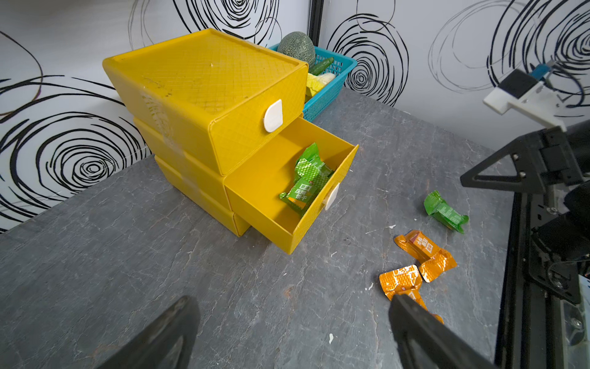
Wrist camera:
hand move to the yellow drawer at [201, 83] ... left 11 centimetres / up 8 centimetres / forward 22 centimetres
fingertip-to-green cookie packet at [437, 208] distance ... 44 centimetres
